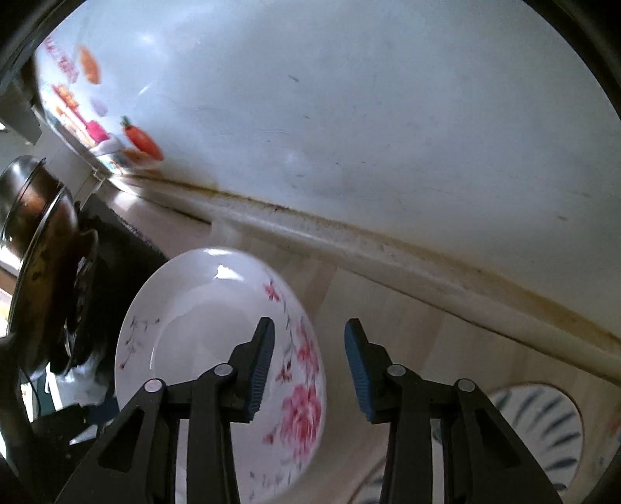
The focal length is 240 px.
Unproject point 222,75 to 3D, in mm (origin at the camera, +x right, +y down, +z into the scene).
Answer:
(-36, -77, 72)

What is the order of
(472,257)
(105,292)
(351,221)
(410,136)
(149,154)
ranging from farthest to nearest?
(105,292) → (149,154) → (351,221) → (472,257) → (410,136)

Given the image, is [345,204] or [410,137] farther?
[345,204]

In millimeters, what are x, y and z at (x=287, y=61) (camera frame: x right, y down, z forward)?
(-8, -67, 59)

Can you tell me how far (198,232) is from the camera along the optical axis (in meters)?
0.23

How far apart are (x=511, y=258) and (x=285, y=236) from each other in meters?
0.14

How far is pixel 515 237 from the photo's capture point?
2.98 inches

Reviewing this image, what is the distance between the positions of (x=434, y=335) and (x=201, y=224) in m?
0.24

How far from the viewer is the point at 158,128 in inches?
5.17

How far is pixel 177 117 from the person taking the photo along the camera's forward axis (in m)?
0.11

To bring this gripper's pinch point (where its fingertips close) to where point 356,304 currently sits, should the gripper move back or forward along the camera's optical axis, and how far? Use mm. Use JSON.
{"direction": "forward", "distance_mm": 27}

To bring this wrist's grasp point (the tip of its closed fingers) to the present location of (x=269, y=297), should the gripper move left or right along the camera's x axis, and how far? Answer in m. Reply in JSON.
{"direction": "left", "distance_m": 0.028}

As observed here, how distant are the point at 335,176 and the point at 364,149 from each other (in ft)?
0.09

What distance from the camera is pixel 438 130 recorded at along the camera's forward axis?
0.06m

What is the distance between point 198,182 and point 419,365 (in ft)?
0.75

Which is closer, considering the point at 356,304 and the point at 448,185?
the point at 448,185

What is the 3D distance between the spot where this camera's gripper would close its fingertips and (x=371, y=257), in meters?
0.05

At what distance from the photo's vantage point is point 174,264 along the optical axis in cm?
18.4

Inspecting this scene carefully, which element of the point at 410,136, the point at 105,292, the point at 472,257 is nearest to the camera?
the point at 410,136

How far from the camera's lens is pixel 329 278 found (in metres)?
0.17

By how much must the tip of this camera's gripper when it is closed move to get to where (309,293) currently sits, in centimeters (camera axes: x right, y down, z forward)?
(-0.1, -1.5, 4.0)

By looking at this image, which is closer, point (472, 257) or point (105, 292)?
point (472, 257)

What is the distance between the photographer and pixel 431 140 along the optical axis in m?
0.07

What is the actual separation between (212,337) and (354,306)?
11.6 centimetres

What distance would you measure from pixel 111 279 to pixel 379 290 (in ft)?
1.07

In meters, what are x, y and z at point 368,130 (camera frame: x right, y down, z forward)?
(0.021, -0.047, 0.075)

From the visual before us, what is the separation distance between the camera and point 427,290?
130 mm
